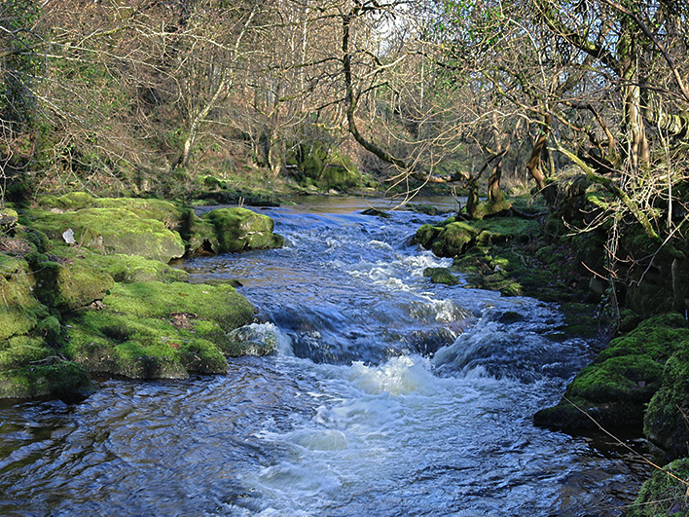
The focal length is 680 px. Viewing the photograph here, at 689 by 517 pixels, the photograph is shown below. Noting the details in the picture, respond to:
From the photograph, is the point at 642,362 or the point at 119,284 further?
the point at 119,284

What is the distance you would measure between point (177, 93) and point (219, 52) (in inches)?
80.8

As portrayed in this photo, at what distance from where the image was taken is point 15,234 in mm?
12303

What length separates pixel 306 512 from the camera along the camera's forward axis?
19.5 feet

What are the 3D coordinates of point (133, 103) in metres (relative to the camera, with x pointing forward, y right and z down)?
(21.90, -6.77, -4.94)

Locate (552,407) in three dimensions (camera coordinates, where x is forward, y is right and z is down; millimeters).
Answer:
(8280, 2525, 1820)

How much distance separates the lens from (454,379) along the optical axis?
10.2 m

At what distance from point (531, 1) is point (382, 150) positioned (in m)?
2.99

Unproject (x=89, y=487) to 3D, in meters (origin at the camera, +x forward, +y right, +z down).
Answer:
(6.16, -2.41, 2.16)

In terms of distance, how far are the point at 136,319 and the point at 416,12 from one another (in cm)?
601

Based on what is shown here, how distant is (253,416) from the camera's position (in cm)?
824

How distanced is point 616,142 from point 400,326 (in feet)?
15.2

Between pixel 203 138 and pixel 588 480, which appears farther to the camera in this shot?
pixel 203 138

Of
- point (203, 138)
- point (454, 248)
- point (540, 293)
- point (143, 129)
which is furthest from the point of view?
point (203, 138)

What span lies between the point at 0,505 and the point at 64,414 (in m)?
2.19

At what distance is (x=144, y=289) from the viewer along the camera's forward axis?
460 inches

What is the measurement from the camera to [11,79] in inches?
483

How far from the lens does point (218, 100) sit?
27.2m

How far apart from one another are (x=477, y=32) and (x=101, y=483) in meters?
6.71

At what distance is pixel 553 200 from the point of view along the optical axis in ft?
58.3

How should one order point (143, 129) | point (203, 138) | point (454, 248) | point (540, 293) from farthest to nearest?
1. point (203, 138)
2. point (143, 129)
3. point (454, 248)
4. point (540, 293)

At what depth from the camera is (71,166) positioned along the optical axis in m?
18.2

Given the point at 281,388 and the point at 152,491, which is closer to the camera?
the point at 152,491
